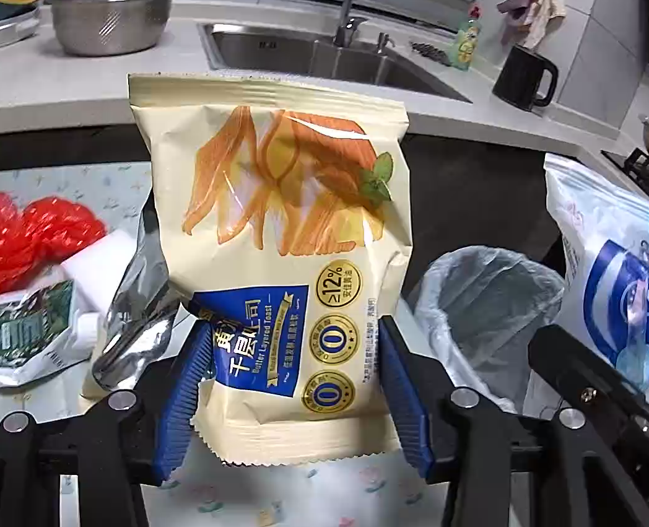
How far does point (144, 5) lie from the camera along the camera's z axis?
483mm

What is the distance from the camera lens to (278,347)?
0.118m

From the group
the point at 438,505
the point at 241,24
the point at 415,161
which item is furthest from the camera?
the point at 241,24

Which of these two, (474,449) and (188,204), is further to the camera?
(188,204)

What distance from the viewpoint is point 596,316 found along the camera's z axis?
0.360 feet

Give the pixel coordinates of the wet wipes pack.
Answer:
(618, 289)

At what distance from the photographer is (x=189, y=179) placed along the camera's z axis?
11.5 centimetres

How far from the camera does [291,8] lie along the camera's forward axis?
2.951ft

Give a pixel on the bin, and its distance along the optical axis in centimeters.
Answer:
(488, 301), 51.2 centimeters

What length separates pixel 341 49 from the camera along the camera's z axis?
3.007 ft

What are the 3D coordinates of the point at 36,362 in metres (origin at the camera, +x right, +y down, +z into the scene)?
(-0.195, 0.074, 0.201)

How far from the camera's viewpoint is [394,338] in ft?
0.370

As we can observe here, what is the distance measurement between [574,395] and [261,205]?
12.1cm

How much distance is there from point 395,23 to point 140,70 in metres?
0.915

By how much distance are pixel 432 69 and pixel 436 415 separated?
1061mm

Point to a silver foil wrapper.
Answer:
[139, 320]

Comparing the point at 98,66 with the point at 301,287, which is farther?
the point at 98,66

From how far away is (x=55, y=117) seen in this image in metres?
0.386

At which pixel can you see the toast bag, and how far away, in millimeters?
(284,252), 123 millimeters

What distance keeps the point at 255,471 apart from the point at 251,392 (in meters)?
0.145

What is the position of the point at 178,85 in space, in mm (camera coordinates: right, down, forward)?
(-49, -60, 112)
